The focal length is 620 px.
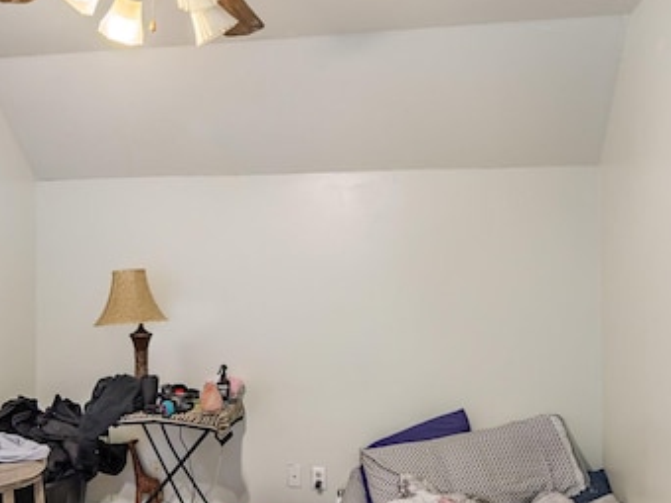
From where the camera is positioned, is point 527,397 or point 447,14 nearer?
point 447,14

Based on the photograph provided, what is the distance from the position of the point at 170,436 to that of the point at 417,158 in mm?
1979

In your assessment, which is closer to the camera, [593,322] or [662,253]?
[662,253]

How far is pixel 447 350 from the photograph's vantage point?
321 centimetres

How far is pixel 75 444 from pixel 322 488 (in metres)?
1.26

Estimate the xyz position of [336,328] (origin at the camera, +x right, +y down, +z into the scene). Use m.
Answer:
(0.00, 0.41, 3.27)

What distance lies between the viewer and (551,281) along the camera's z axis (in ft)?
10.4

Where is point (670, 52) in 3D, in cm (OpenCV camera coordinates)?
(112, -67, 221)

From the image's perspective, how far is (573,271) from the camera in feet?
10.3

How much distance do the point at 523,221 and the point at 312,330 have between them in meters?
1.21

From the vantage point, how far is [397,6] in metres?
2.45

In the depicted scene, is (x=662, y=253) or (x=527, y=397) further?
(x=527, y=397)

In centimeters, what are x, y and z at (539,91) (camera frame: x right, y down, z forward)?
(91, -71, 288)

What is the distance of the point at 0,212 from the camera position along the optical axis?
3.17 metres

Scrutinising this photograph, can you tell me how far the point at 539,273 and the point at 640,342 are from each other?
700mm

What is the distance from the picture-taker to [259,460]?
326 cm

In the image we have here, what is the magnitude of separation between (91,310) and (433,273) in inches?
75.1

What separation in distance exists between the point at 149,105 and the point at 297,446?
6.28 feet

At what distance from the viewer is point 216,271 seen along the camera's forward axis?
335 cm

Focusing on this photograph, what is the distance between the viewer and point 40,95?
3098 mm

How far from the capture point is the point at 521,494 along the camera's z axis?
2.80 meters
